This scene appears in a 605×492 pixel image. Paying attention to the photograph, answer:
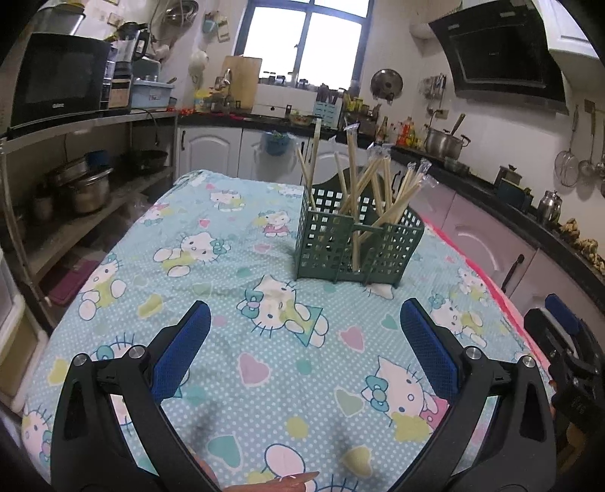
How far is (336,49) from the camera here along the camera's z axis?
1.542 m

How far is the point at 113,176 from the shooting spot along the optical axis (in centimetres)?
92.9

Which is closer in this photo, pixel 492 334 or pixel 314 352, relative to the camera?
pixel 314 352

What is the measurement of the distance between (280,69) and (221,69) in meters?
0.505

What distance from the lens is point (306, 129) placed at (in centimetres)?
130.0

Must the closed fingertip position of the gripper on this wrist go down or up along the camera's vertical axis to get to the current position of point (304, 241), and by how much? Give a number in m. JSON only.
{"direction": "up", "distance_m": 0.034}

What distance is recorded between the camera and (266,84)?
160.3 cm

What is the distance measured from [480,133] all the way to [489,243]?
101.3 centimetres

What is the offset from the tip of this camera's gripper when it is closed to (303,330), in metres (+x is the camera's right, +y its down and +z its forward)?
(0.002, 0.066, 0.120)

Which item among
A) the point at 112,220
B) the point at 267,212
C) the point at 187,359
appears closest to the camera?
the point at 187,359

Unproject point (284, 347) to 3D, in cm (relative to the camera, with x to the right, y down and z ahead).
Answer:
(-1.9, 11.1, 22.5)

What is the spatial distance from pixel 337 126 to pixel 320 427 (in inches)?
78.24

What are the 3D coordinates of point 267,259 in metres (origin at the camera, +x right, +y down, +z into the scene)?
(-0.054, 0.028, 0.359)

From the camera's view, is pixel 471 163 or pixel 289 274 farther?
pixel 471 163

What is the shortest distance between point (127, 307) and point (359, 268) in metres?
0.323

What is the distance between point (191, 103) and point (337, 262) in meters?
1.849

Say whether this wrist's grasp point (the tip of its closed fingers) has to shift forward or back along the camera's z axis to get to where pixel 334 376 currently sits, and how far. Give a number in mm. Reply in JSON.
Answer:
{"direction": "forward", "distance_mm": 72}

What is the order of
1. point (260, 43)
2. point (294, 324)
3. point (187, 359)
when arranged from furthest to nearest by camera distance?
point (260, 43), point (294, 324), point (187, 359)

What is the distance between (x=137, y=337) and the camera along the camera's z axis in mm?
185

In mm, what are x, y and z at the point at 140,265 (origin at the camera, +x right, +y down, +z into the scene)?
(-235, 36, 279)

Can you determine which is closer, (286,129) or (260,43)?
(286,129)

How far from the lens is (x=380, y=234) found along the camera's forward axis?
1.012 feet

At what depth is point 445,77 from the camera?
1247mm

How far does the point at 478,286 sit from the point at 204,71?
2.162 m

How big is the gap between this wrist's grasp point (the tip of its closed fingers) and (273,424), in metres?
0.121

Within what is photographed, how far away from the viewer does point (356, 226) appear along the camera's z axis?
299mm

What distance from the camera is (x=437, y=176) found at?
773mm
